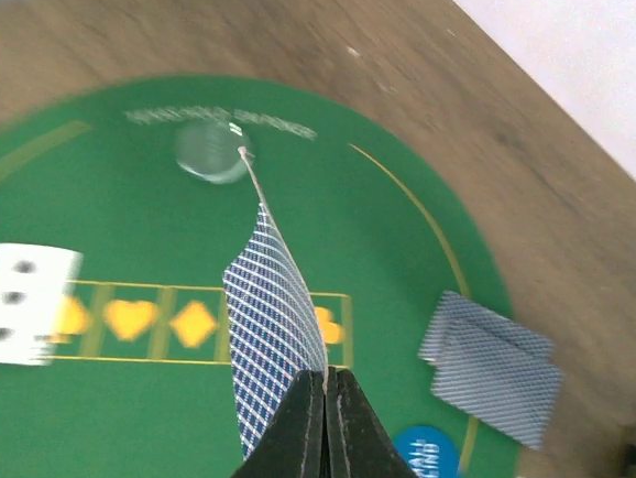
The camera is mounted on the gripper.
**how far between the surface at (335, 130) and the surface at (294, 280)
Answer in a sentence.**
Measured point to point, the surface at (335, 130) and the surface at (294, 280) are 31.1 centimeters apart.

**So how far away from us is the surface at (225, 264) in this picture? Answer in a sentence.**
The camera is separated from the surface at (225, 264) by 33.3 centimeters.

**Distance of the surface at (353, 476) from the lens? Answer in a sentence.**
The depth of the surface at (353, 476) is 5.6 centimeters.

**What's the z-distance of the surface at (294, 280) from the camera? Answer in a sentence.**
The range from the camera to the surface at (294, 280) is 11.6 centimeters.

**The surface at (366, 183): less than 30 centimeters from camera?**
No

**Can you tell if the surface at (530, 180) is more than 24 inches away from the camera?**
No

